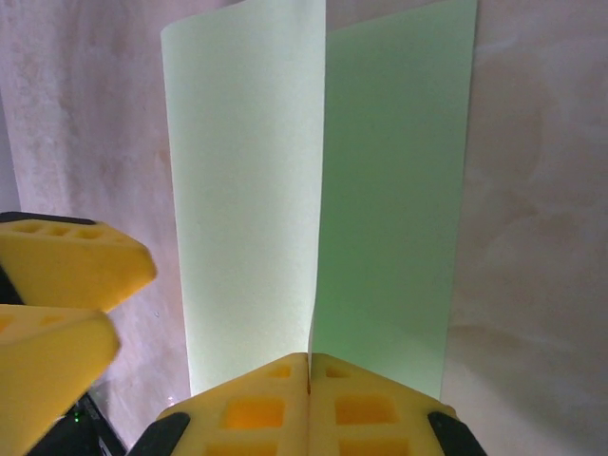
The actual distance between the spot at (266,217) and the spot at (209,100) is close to 5 centimetres.
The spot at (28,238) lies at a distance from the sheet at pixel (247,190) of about 9 centimetres.
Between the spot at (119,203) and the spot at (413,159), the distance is 22 centimetres.
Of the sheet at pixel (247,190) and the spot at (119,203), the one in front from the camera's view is the sheet at pixel (247,190).
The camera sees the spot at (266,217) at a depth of 14 centimetres.
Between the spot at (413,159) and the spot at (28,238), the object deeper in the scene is the spot at (28,238).
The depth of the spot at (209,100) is 15 centimetres.
